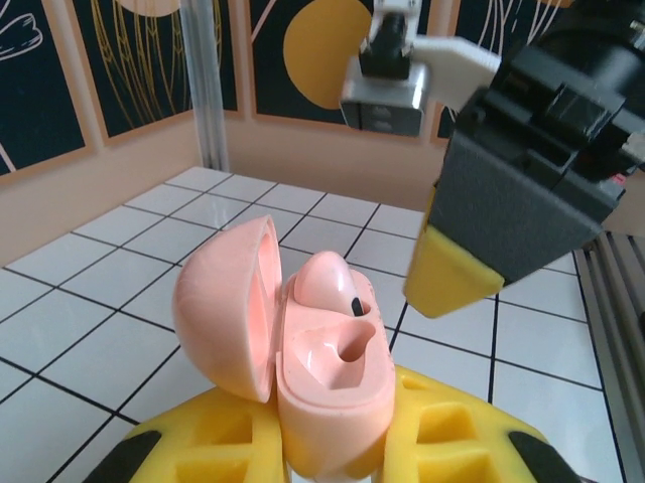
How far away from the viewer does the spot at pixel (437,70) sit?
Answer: 179 mm
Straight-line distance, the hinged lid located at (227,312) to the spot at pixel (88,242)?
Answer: 600 mm
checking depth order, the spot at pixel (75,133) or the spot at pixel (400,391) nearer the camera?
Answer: the spot at pixel (400,391)
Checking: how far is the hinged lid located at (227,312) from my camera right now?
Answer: 64 mm
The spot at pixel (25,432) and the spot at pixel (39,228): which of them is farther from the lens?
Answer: the spot at pixel (39,228)
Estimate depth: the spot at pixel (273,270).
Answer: 86 mm
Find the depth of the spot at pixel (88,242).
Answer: 571 mm
